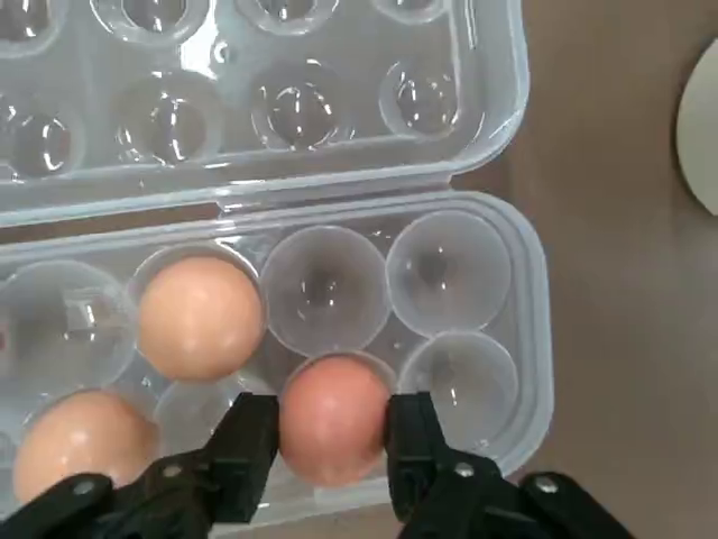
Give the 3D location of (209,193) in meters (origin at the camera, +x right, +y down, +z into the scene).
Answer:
(-0.051, -0.027, 0.144)

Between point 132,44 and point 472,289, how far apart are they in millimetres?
155

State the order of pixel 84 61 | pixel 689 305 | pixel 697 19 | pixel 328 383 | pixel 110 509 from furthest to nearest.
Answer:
pixel 689 305 → pixel 697 19 → pixel 84 61 → pixel 328 383 → pixel 110 509

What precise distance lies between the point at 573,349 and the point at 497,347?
2.19 inches

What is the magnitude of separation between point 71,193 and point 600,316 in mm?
225

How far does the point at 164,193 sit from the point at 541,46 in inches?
6.28

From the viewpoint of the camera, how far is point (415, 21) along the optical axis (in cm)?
16.3

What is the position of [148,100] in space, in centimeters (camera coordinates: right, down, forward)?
(-7.7, -6.3, 15.6)

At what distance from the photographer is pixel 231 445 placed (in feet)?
0.345

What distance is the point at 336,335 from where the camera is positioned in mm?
171

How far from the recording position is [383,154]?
161mm

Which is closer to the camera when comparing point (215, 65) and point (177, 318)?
point (177, 318)

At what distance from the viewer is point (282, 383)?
167mm

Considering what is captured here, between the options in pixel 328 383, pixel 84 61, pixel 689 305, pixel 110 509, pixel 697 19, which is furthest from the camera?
pixel 689 305

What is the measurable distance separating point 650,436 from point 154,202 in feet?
0.816

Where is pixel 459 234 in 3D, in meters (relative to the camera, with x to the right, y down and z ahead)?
(0.037, -0.015, 0.165)

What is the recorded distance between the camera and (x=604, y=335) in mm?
204

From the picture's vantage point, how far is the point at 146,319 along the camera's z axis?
0.470 ft

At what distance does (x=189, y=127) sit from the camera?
0.157 m

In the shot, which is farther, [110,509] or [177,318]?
[177,318]

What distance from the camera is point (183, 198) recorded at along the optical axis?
0.144m

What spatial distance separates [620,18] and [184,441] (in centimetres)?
24.8

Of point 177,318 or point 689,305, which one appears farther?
point 689,305
